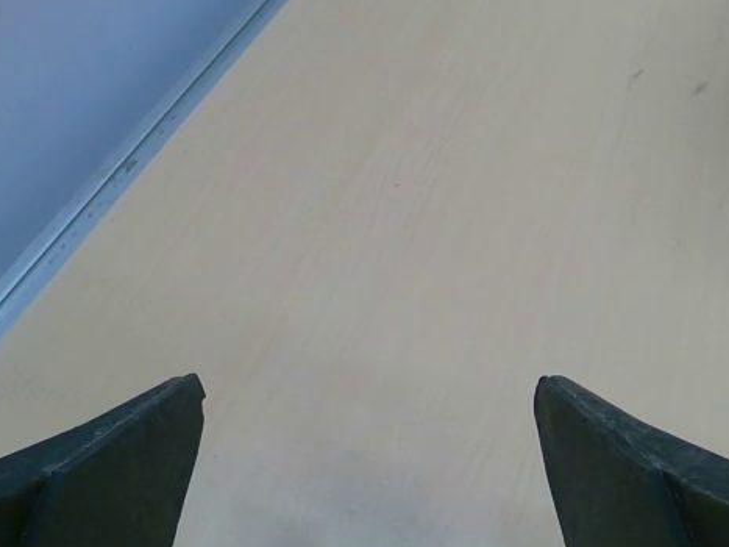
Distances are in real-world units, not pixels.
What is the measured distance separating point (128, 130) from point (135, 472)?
316mm

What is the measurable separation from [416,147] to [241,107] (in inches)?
4.00

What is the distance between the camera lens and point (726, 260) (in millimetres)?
252

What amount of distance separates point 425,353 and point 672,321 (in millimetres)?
100

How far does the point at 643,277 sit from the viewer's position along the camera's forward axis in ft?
0.824

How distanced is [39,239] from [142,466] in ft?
0.846

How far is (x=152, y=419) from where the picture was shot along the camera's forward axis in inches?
4.77

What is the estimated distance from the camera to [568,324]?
24.1 cm

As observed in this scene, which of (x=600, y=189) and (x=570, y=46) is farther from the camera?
(x=570, y=46)

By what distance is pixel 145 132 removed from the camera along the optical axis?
0.375m

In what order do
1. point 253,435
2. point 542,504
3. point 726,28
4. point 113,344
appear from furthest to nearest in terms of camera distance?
1. point 726,28
2. point 113,344
3. point 253,435
4. point 542,504

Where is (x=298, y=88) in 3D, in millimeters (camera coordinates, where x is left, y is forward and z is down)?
(36, 347, -101)

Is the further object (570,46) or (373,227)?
(570,46)

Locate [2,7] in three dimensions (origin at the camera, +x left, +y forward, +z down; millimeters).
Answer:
(169, 302, -124)

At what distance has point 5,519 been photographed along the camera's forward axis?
2.97 inches

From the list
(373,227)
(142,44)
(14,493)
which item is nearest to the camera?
(14,493)

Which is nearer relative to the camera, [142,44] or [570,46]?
[570,46]

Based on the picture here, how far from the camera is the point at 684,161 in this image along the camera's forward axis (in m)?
0.287

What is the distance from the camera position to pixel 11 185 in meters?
0.327

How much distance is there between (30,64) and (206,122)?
89 millimetres

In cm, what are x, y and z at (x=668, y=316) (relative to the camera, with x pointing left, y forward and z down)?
(-12.3, 23.9, 1.7)

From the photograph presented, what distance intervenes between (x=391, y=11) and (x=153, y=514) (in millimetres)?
341

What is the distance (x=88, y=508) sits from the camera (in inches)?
3.72
